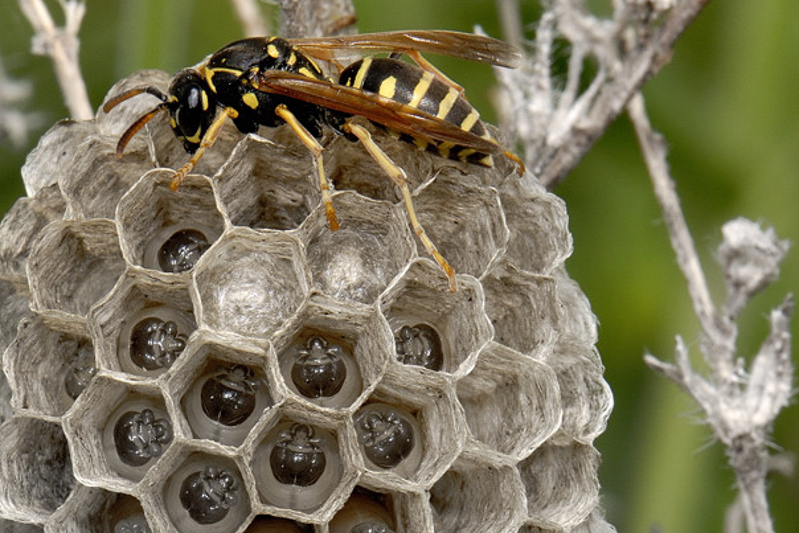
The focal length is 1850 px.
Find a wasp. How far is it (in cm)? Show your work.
Location: (332, 102)
Endpoints: (102, 106), (511, 66)
Apparent size = sqrt((511 - 102)**2 + (106 - 66)**2) = 411 px
True size ~ 1.9 cm
Distance = focal length * true size / apparent size = 1850 * 1.9 / 411 = 8.6 cm
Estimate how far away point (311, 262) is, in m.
0.086
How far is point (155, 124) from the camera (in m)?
0.086
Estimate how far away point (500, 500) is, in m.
0.085
